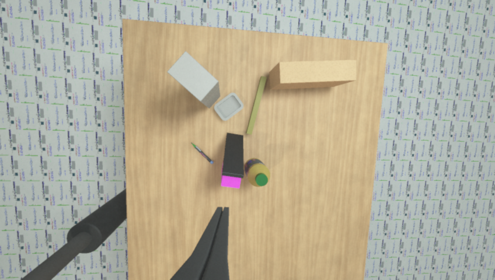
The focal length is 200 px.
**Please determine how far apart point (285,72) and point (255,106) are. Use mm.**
around 131 millimetres

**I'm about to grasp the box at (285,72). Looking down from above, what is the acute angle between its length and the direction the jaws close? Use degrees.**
around 5°

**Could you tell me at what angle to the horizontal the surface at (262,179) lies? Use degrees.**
around 0°

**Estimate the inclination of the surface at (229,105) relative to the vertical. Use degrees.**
around 90°

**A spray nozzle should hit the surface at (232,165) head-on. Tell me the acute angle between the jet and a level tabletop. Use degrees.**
around 28°

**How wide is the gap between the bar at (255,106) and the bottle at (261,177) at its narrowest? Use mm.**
around 73 millimetres

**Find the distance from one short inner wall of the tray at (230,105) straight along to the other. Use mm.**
around 60 millimetres

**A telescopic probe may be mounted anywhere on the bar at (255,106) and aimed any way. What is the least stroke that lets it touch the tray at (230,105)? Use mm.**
around 28 millimetres

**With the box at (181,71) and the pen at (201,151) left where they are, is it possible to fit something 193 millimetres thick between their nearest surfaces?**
nope

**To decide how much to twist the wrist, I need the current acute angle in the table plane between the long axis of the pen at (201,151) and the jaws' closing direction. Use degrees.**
around 44°

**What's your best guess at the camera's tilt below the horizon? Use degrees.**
around 81°

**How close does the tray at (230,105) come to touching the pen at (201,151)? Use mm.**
around 106 millimetres

